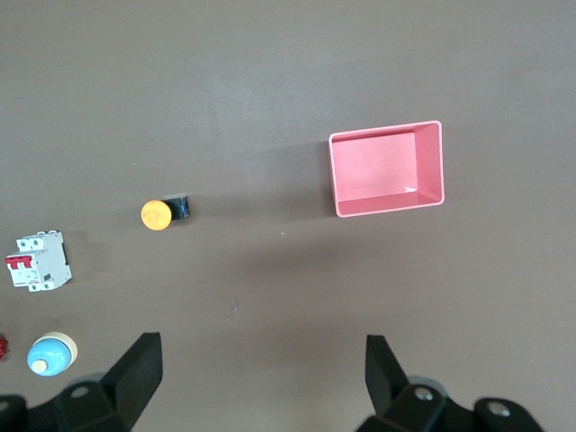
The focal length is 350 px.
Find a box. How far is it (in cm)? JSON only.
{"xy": [386, 168], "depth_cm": 51.5}
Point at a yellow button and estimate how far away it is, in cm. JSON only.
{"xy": [158, 213], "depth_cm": 44.2}
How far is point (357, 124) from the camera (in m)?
0.50
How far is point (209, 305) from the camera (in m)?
0.55
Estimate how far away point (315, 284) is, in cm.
55.1
